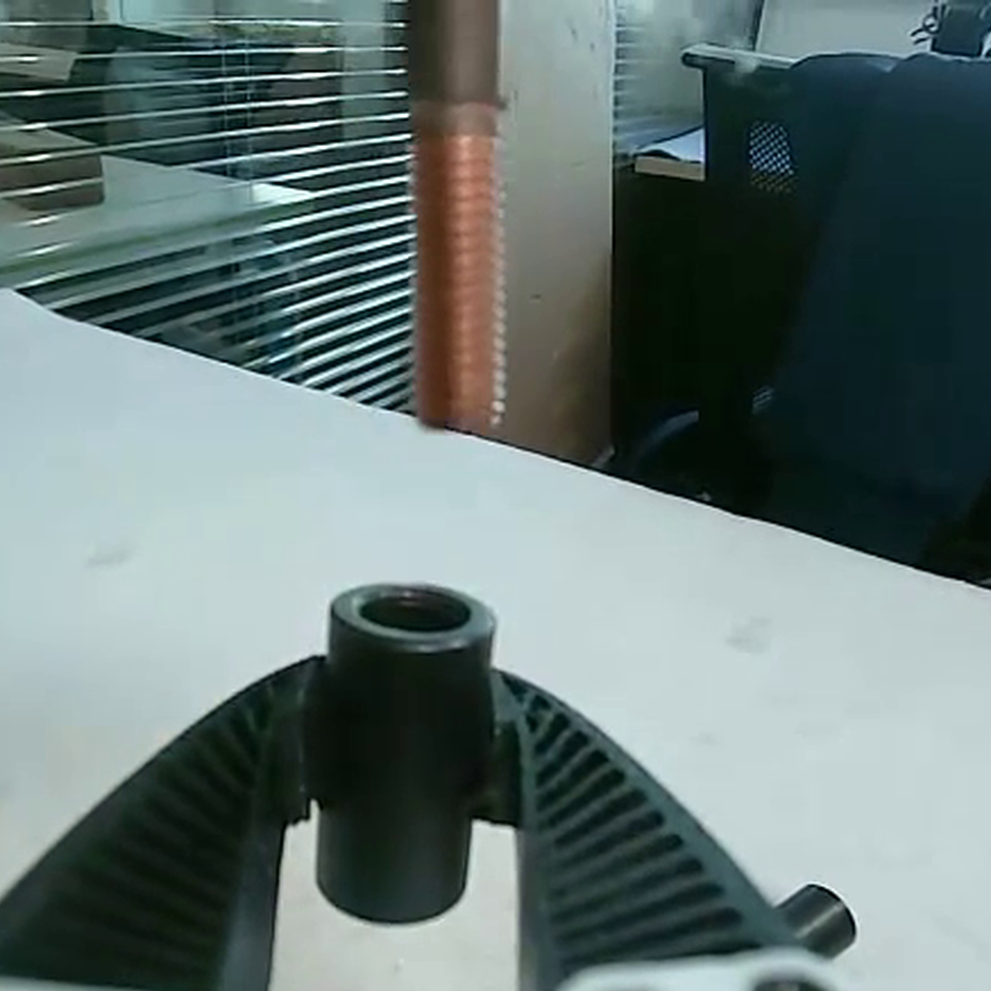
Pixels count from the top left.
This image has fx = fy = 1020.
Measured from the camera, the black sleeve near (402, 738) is 126 mm away.
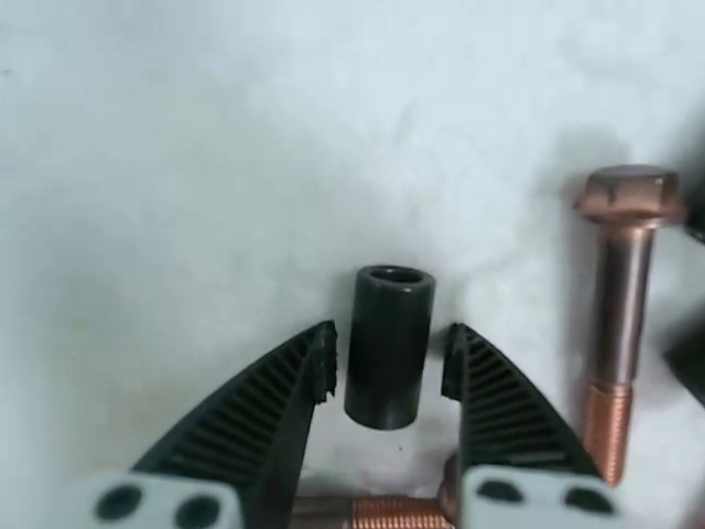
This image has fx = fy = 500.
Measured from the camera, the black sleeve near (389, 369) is 124 mm away.
